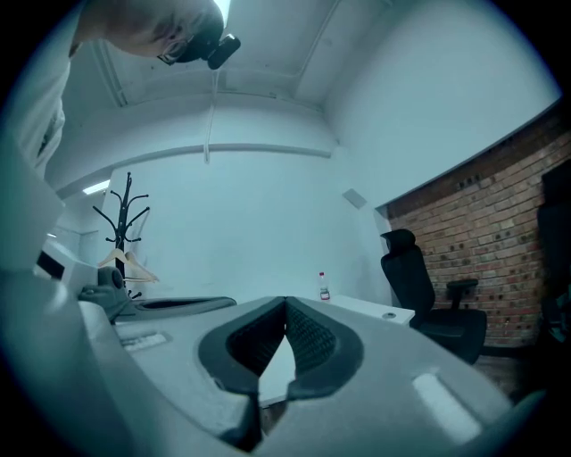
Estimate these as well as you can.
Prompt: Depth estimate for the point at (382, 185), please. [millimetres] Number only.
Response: 1096

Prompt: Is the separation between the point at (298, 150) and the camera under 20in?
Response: No

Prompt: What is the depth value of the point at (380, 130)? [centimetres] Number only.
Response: 96.6

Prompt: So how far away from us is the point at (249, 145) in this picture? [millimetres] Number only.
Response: 1154

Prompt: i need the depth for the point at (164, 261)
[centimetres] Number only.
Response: 74.0

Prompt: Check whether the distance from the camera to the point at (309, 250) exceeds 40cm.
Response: Yes

